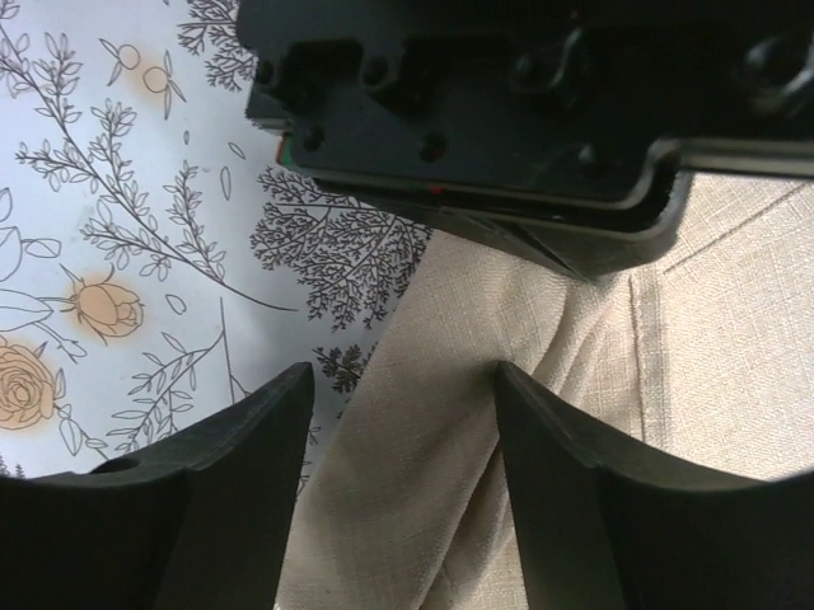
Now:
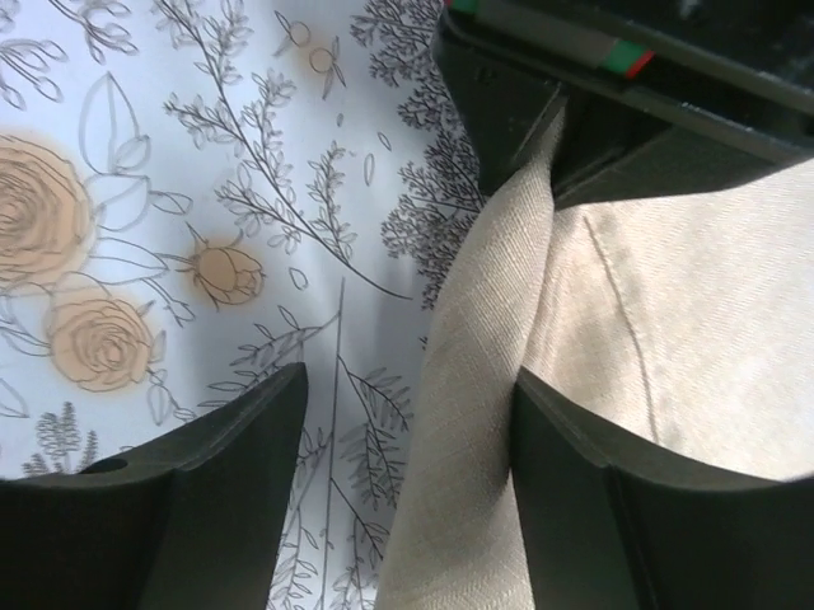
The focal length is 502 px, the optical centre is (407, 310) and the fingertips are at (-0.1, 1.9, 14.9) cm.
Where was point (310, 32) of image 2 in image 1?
[139, 52]
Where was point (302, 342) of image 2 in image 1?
[192, 365]
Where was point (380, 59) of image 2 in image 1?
[216, 64]
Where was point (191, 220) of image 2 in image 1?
[64, 261]
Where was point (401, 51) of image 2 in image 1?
[236, 51]
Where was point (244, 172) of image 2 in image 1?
[103, 207]
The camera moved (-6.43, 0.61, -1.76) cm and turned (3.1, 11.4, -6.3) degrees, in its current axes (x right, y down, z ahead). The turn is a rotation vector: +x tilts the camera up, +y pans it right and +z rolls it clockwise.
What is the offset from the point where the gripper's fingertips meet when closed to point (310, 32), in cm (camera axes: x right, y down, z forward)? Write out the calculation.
Same point in image 1: (139, 52)
Lens distortion: small
Without the rotation = (139, 52) rotated by (-3.1, -11.4, 6.3) degrees = (38, 18)
Disparity in x = 38 - 310 = -272 px
Pixels from centre = 38 - 407 = -369 px
Depth = (focal length · move right - pixels from centre · move ahead) / disparity = (502 · (-6.43) - (-369) · (-1.76)) / (-272) = (-3227.86 - 649.44) / (-272) = -3877.3 / (-272) = 14.3 cm
Right of the camera = (x - centre x) · depth / focal length = (310 - 407) · 14.3 / 502 = -2.8 cm
Down from the camera = (y - centre y) · depth / focal length = (32 - 310) · 14.3 / 502 = -7.9 cm
From the fingertips = (right, down, depth) - fingertips = (-2.8, -7.9, 14.3) - (-0.1, 1.9, 14.9) = (-2.7, -9.8, -0.6) cm
Between the fingers? no
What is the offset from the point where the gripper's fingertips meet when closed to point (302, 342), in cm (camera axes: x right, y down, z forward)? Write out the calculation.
Same point in image 1: (192, 365)
Lens distortion: small
Without the rotation = (192, 365) rotated by (-3.1, -11.4, 6.3) degrees = (52, 368)
Disparity in x = 52 - 302 = -250 px
Pixels from centre = 52 - 407 = -355 px
Depth = (focal length · move right - pixels from centre · move ahead) / disparity = (502 · (-6.43) - (-355) · (-1.76)) / (-250) = (-3227.86 - 624.8) / (-250) = -3852.66 / (-250) = 15.4 cm
Right of the camera = (x - centre x) · depth / focal length = (302 - 407) · 15.4 / 502 = -3.2 cm
Down from the camera = (y - centre y) · depth / focal length = (342 - 310) · 15.4 / 502 = 1.0 cm
From the fingertips = (right, down, depth) - fingertips = (-3.2, 1.0, 15.4) - (-0.1, 1.9, 14.9) = (-3.1, -0.9, 0.5) cm
Between the fingers? maybe
